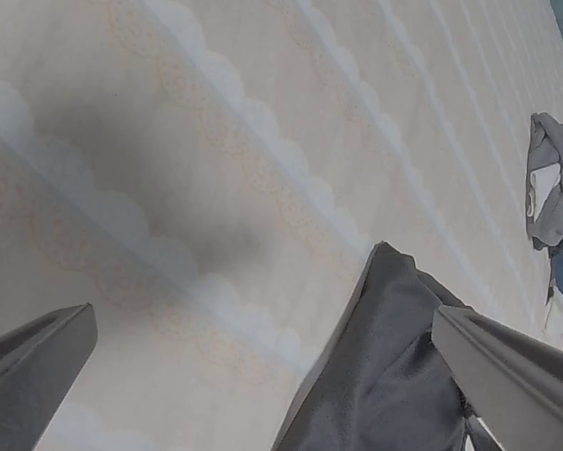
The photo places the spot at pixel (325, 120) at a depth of 20.4 centimeters.
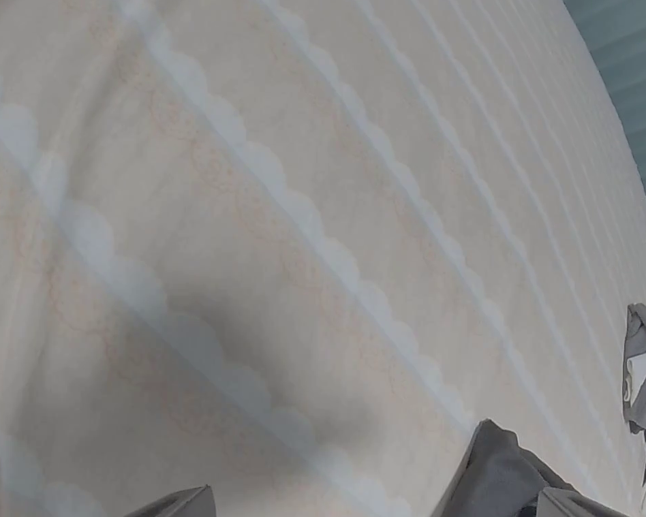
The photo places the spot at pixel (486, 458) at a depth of 18.5 centimeters.
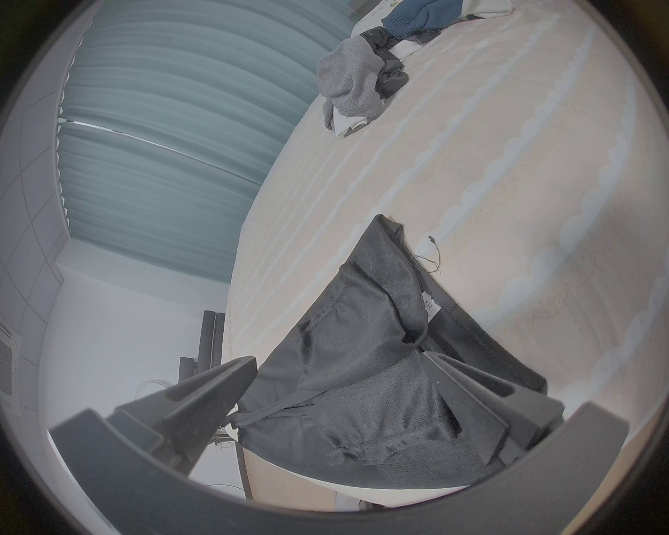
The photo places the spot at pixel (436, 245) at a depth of 13.7 centimeters.
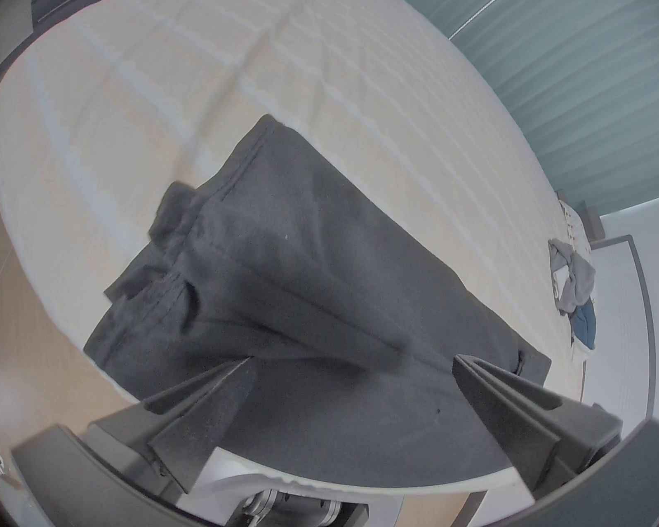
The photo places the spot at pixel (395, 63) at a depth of 26.2 centimeters.
